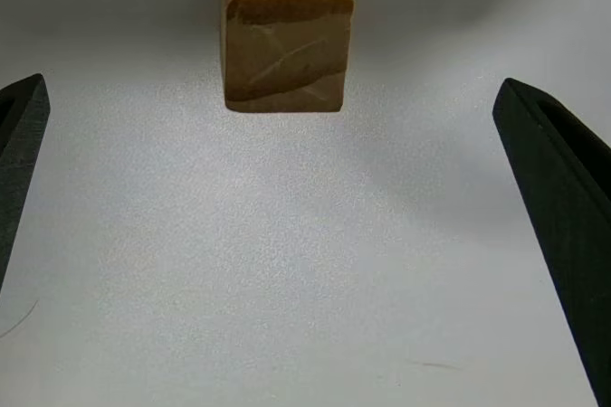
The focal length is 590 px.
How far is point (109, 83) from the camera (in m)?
0.150
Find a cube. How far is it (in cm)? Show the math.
Position in the image: (285, 38)
Edges: (220, 39), (350, 39)
Span in pixels = 350 - 220 = 130 px
Actual span ≈ 2.7 cm
Depth = focal length * actual span / span in pixels = 590 * 2.7 / 130 = 12.3 cm
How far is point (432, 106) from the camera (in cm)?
16.2
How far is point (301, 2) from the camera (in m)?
0.117
